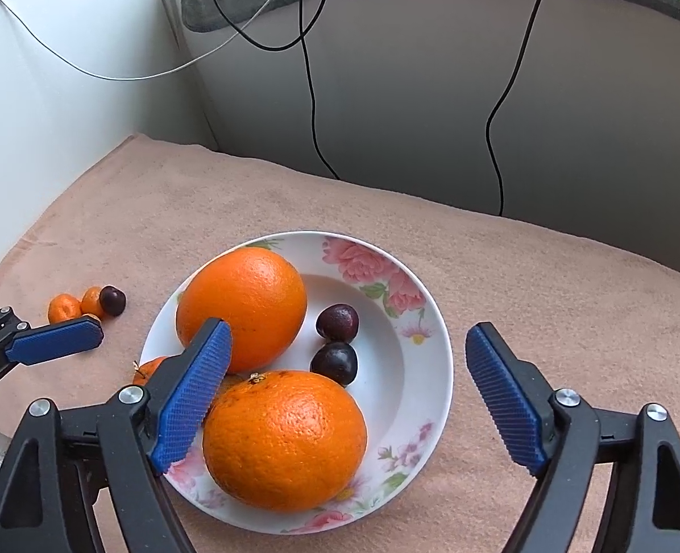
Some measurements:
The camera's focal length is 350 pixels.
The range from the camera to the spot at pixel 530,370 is 3.3 in.
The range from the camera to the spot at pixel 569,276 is 8.0 in.
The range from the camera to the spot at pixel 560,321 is 7.4 in.
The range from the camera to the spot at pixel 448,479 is 6.0 in.
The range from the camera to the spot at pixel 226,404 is 5.2 in.
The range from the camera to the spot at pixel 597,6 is 6.4 in.
